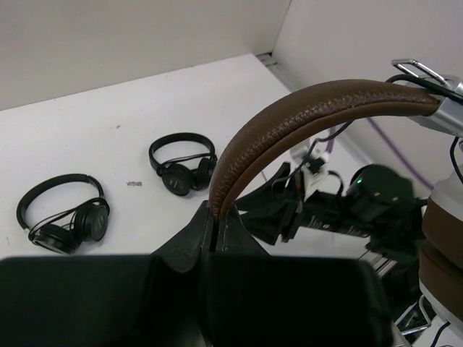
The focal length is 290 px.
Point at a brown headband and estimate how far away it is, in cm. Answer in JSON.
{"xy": [319, 108], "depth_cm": 10.3}
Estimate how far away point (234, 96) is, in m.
0.824
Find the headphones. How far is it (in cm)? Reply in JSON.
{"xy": [87, 225], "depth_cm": 47.7}
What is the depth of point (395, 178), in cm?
35.5
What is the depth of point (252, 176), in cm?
11.2
